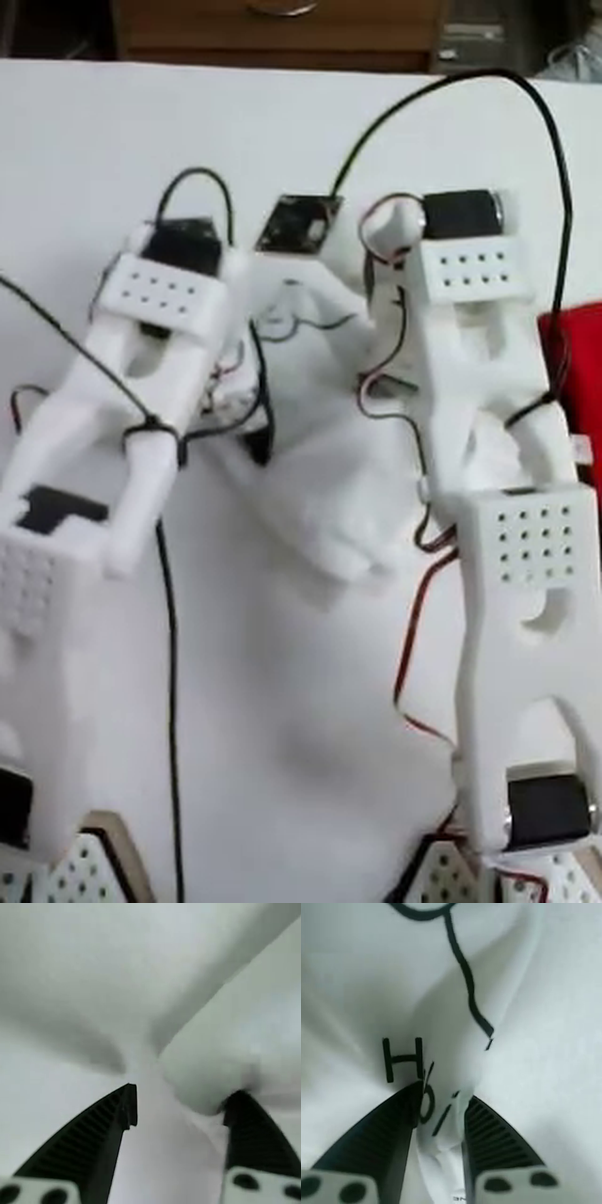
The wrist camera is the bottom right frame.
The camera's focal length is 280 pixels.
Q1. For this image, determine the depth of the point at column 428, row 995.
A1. Around 4.7 inches

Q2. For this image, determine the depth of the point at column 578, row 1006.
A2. Around 5.0 inches

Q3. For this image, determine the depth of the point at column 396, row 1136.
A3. Around 3.9 inches

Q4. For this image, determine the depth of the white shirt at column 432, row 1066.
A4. Around 5.0 inches

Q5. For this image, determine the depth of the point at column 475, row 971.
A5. Around 4.5 inches

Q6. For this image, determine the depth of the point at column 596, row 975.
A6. Around 4.8 inches

